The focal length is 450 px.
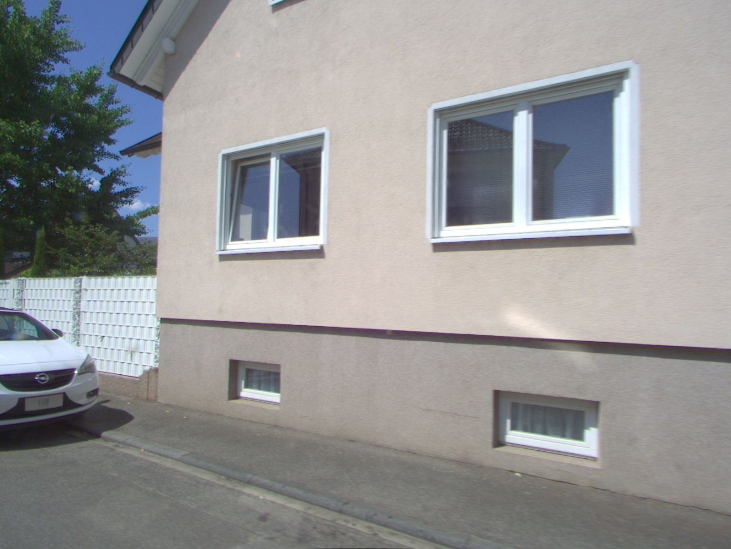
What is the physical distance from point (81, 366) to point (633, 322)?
6016 mm

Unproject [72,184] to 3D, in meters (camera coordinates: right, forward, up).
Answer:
(-7.97, 12.09, 2.34)

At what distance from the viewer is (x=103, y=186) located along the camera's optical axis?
1583cm

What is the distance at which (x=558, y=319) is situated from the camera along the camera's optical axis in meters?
4.05

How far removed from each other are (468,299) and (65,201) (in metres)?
12.5

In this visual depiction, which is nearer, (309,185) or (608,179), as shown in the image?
(608,179)

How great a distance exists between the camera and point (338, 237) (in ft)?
17.4

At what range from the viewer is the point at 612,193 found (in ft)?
14.0

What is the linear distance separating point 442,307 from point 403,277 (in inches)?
20.9

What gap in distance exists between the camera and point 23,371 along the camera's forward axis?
486cm

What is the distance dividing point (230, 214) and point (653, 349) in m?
5.25

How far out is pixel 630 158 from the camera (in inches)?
153

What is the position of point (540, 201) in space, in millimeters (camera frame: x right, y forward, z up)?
(1753, 4549, 706)

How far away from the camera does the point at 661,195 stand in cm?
375

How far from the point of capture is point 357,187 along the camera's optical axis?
5173mm

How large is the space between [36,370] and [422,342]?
4319 mm

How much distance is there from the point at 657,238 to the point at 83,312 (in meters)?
8.94

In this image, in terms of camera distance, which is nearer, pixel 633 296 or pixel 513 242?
pixel 633 296

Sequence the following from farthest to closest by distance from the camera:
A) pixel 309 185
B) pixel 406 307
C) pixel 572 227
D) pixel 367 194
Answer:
pixel 309 185 > pixel 367 194 > pixel 406 307 > pixel 572 227

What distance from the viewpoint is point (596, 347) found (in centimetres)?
391

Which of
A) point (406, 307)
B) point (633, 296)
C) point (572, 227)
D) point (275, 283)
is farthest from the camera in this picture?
point (275, 283)

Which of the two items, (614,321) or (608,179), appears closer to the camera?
(614,321)

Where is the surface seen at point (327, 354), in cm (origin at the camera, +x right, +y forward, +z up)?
(-45, 528, -91)
